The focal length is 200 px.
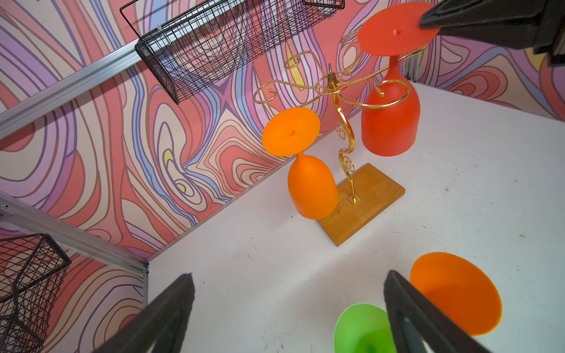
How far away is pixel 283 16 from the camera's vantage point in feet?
1.704

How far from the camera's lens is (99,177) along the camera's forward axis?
49.7 centimetres

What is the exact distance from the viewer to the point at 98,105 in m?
0.433

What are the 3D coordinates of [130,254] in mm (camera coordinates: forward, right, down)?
(633, -492, 243)

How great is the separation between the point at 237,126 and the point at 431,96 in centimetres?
66.6

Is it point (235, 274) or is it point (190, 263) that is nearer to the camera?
point (235, 274)

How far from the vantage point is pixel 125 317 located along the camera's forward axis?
54.1 centimetres

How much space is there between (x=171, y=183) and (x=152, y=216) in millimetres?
121

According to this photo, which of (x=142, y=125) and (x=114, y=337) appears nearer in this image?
(x=114, y=337)

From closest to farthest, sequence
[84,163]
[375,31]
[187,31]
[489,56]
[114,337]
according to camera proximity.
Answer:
[114,337] < [375,31] < [187,31] < [84,163] < [489,56]

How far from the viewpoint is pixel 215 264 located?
0.555m

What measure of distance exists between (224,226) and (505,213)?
2.258ft

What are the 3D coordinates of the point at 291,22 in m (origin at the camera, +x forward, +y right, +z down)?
(0.536, 0.023, -0.386)

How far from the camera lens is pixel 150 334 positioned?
6.8 centimetres

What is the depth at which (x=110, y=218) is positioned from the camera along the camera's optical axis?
0.557 m

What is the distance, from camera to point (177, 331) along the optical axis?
0.084 m

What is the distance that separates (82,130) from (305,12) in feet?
1.997
